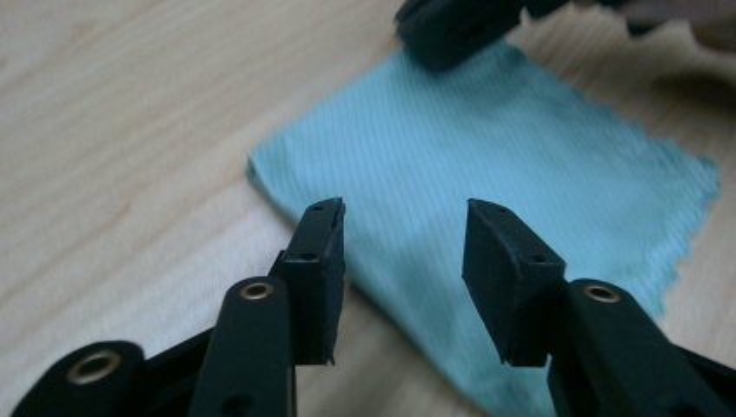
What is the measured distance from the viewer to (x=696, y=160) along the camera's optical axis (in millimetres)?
146

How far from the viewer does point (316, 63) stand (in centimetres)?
16.3

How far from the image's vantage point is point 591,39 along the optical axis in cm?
18.3

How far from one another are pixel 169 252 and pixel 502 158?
122 millimetres

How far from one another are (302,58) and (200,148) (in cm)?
6.1

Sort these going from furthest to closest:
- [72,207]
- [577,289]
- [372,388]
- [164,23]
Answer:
[164,23]
[72,207]
[372,388]
[577,289]

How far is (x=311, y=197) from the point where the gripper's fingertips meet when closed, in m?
0.032

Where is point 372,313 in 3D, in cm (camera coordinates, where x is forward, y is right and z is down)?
(11.4, 0.1, 3.2)

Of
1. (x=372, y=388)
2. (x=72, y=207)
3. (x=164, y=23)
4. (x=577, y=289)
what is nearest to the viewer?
(x=577, y=289)

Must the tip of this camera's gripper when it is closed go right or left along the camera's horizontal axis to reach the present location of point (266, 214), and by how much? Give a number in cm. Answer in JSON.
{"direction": "left", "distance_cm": 4.4}

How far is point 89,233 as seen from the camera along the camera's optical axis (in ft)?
0.396

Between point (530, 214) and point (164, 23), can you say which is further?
point (164, 23)

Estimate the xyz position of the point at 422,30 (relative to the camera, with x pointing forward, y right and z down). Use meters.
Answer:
(0.141, 0.020, -0.067)

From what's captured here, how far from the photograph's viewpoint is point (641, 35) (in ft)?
0.549

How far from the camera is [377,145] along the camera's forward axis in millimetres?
142

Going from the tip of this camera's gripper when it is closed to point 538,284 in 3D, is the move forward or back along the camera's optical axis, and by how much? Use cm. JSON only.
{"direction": "back", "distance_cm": 4.6}

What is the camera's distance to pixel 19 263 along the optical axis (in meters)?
0.115

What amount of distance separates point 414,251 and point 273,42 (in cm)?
11.4

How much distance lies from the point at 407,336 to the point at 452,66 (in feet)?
0.348

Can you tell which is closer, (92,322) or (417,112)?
(92,322)

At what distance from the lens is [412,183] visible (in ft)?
0.447

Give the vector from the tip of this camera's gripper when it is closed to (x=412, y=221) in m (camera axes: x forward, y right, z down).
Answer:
(0.016, 0.005, -0.003)

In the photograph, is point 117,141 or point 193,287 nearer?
point 193,287

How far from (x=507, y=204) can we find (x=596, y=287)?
0.071 meters

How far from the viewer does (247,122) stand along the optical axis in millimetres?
146

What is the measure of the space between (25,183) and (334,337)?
0.125 metres

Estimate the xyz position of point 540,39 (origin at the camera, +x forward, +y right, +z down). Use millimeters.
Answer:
(180, 83, -82)
